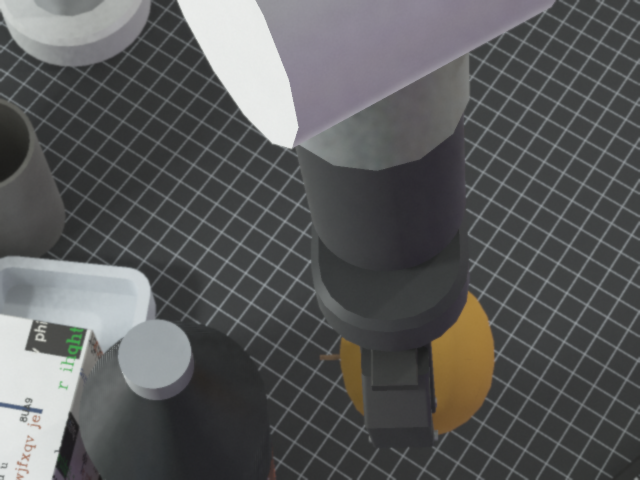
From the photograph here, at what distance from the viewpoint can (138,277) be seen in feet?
2.791

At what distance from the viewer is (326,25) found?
1.082 ft

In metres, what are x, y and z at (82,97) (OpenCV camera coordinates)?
(-0.173, -0.104, 0.944)

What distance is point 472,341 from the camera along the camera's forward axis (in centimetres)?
59.4

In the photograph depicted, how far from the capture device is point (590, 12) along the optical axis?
977 mm

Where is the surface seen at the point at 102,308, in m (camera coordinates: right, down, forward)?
(-0.146, 0.046, 0.873)

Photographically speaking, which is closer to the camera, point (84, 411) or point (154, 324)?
point (154, 324)

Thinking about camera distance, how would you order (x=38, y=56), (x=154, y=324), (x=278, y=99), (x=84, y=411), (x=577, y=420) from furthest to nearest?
(x=38, y=56), (x=577, y=420), (x=84, y=411), (x=154, y=324), (x=278, y=99)

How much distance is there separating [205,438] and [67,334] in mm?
140

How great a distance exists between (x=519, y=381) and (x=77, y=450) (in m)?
0.310

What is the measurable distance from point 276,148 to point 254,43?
58.6cm

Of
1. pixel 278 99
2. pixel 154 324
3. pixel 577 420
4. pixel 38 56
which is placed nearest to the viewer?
pixel 278 99

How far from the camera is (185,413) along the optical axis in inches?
21.98

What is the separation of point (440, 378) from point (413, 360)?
95 millimetres

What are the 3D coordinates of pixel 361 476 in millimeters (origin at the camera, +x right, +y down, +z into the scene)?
(27, 151, 830)

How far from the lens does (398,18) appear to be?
1.108 feet

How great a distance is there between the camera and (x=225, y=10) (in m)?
0.352

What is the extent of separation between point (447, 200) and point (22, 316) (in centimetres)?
48.4

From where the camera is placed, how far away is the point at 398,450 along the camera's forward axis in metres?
0.838

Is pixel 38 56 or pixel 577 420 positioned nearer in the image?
pixel 577 420

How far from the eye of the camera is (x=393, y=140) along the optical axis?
40.3cm

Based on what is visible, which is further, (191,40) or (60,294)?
(191,40)

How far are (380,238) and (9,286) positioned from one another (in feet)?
1.563
